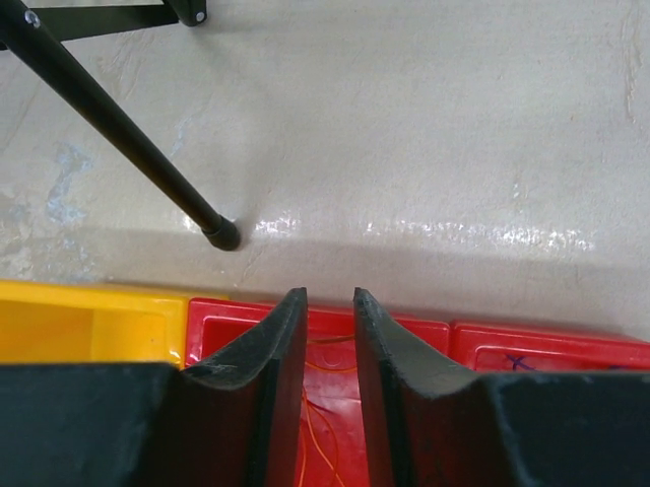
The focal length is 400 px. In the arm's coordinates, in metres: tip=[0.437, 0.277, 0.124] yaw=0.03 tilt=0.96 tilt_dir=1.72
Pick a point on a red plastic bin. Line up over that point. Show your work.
Red plastic bin: pixel (215, 322)
Spot straight below the gripper: (359, 289)
Offset right in the picture ≈ -0.057 m
Offset up in the picture ≈ -0.013 m
Picture right, in the arm's axes = (cos(yaw), sin(yaw)) = (cos(0.03), sin(0.03)) = (1.000, 0.030)
Picture up, in the arm's axes = (-sin(yaw), cos(yaw)) = (-0.030, 1.000)
Move = offset right * picture right + offset up * picture up = -0.057 * (1.000, 0.030) + (-0.013) * (-0.030, 1.000) = (-0.057, -0.015) m
Goal = tip + move = (0.437, 0.277) + (-0.057, -0.015) = (0.380, 0.262) m
Distance to move = sqrt((-0.057)^2 + (-0.015)^2) = 0.059 m
Lined up already (within 0.02 m)? 0.059 >= 0.02, so no
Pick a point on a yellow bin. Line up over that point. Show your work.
Yellow bin: pixel (51, 324)
Spot straight below the gripper: (359, 289)
Offset right in the picture ≈ -0.184 m
Offset up in the picture ≈ -0.021 m
Picture right, in the arm's axes = (cos(yaw), sin(yaw)) = (cos(0.03), sin(0.03)) = (1.000, 0.030)
Picture up, in the arm's axes = (-sin(yaw), cos(yaw)) = (-0.030, 1.000)
Move = offset right * picture right + offset up * picture up = -0.184 * (1.000, 0.030) + (-0.021) * (-0.030, 1.000) = (-0.183, -0.027) m
Goal = tip + move = (0.437, 0.277) + (-0.183, -0.027) = (0.254, 0.250) m
Distance to move = sqrt((-0.183)^2 + (-0.027)^2) = 0.185 m
Lined up already (within 0.02 m)? 0.185 >= 0.02, so no
